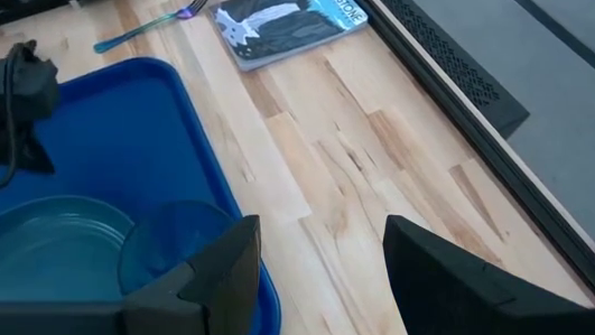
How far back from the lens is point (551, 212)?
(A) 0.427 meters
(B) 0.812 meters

(A) 0.427 meters

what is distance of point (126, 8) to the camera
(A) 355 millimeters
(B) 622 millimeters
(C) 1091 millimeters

(B) 622 millimeters

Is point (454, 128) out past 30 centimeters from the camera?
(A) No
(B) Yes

(B) Yes

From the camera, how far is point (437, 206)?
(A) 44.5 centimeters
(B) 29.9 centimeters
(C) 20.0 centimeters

(A) 44.5 centimeters

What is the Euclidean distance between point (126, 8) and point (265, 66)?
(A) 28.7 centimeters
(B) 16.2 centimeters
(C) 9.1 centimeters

(A) 28.7 centimeters

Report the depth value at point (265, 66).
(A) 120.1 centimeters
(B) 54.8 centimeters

(B) 54.8 centimeters

